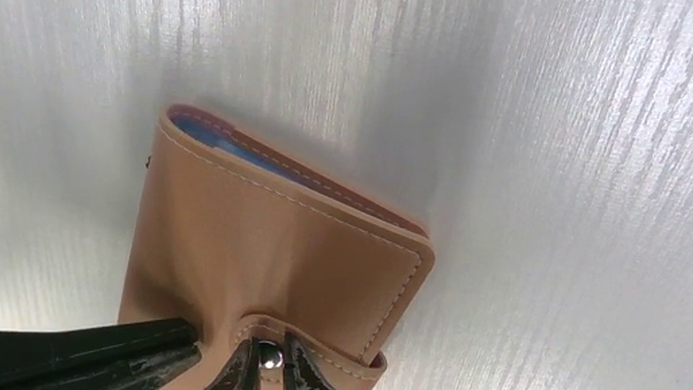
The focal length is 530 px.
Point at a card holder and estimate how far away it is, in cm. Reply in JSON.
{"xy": [254, 243], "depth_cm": 13.3}
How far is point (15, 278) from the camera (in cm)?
20.2
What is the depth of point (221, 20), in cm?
12.4
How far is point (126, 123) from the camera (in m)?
0.148
